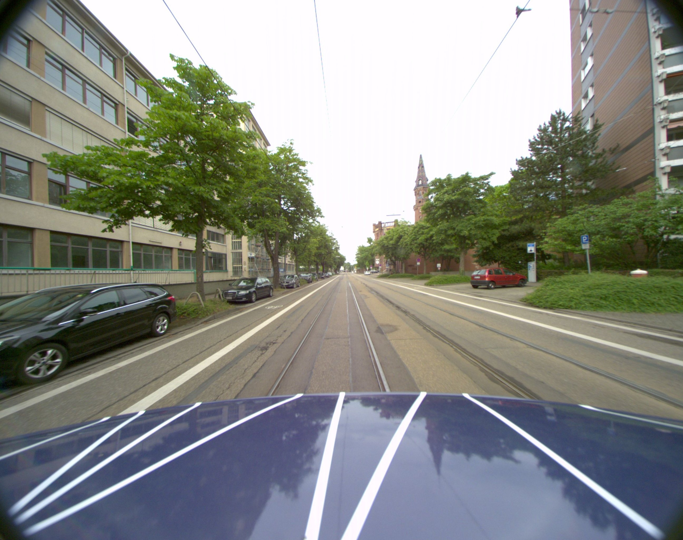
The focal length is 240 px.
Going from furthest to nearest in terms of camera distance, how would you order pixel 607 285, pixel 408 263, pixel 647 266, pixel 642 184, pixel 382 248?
1. pixel 408 263
2. pixel 382 248
3. pixel 642 184
4. pixel 647 266
5. pixel 607 285

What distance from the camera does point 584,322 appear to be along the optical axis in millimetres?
7156

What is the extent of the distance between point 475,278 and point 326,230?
35.0 metres

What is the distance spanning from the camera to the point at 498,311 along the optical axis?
29.8 feet

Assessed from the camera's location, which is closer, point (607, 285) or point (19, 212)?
point (607, 285)

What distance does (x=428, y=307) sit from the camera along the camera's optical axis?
10026 mm

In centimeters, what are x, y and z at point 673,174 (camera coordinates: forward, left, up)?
(1515, -2090, 617)

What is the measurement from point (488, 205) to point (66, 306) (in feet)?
92.1

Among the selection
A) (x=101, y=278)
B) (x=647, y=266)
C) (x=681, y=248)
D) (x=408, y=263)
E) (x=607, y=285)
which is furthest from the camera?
(x=408, y=263)

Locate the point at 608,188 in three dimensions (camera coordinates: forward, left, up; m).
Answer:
(19.52, -21.62, 6.80)

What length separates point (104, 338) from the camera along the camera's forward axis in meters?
4.96

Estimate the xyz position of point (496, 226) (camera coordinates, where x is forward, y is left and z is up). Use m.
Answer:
(22.71, -14.59, 4.39)

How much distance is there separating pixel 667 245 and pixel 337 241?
54.7 m

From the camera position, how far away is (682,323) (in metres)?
6.38

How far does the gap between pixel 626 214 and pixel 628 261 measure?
302 centimetres

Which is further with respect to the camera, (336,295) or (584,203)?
(584,203)

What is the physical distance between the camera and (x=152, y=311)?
6318mm

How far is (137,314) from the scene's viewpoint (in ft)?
19.0

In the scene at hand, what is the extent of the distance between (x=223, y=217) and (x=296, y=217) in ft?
40.8

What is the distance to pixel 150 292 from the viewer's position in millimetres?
6550

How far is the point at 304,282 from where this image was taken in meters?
30.7

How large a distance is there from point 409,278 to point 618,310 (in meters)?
30.8

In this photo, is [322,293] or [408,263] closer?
[322,293]
